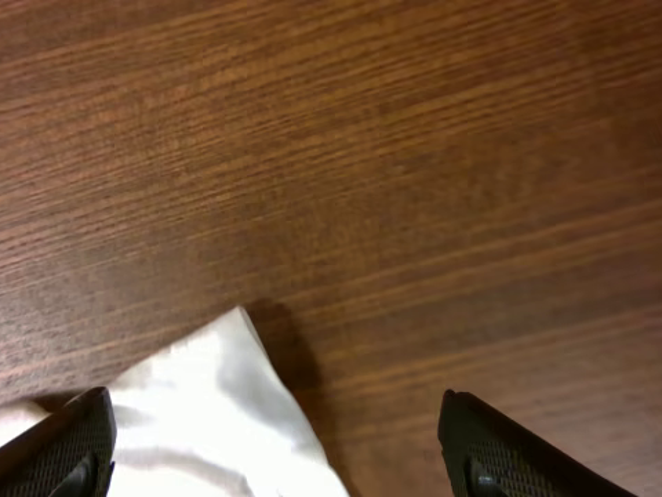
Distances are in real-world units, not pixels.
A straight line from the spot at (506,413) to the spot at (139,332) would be 11.0 cm long.
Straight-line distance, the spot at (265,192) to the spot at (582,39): 10.3 cm.
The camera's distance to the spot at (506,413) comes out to 13.2 cm.
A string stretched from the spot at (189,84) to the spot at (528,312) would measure 12.1 cm.
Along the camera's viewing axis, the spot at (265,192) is 13.3 cm out.
